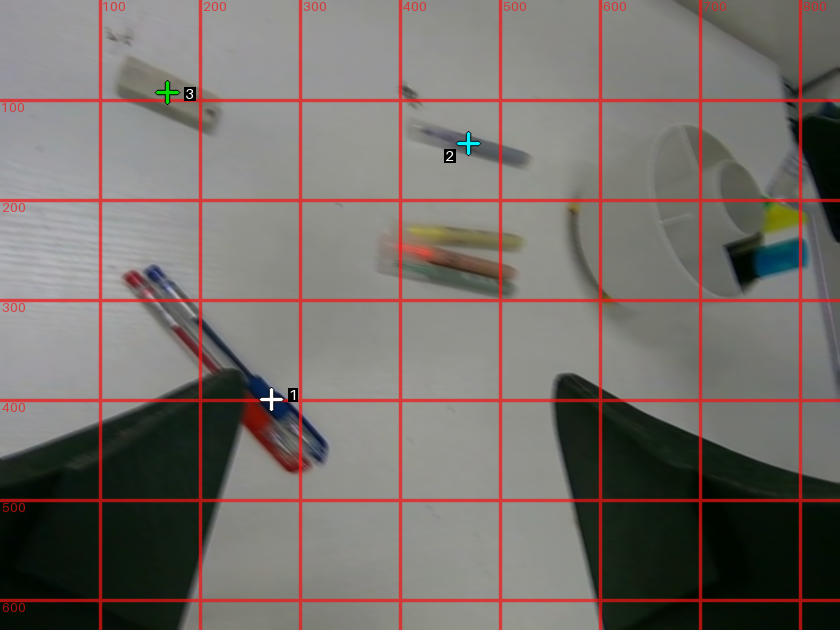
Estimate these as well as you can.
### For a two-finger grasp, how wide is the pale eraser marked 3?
2.4 cm

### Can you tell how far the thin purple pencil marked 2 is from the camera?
41.2 cm

